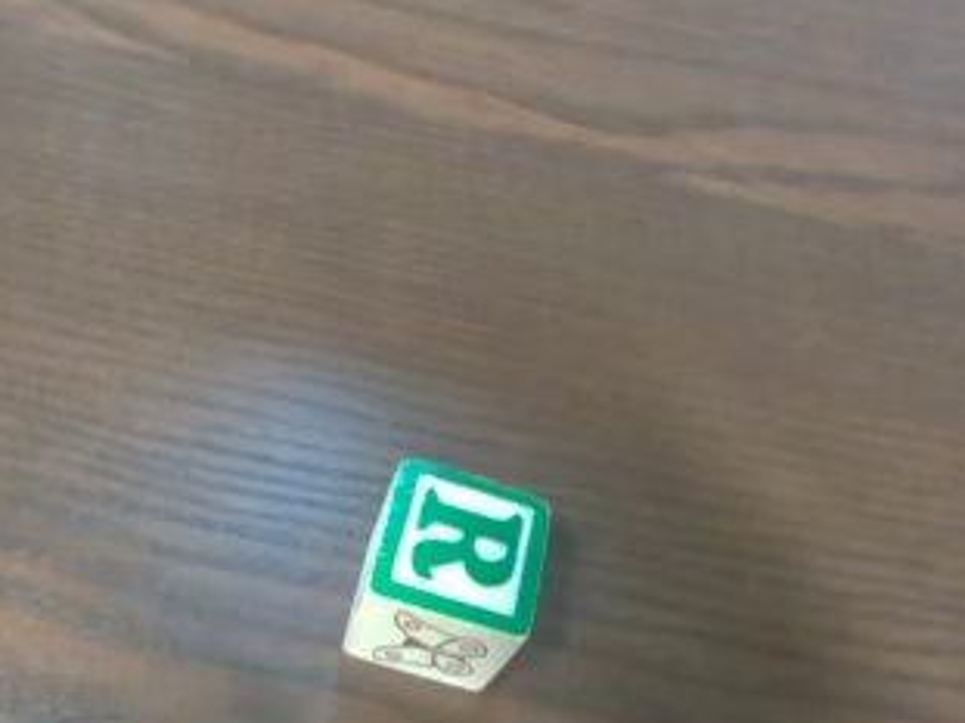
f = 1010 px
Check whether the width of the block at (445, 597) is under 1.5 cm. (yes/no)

no

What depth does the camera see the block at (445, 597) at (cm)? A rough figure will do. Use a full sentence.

The z-distance from the camera to the block at (445, 597) is 18 cm.

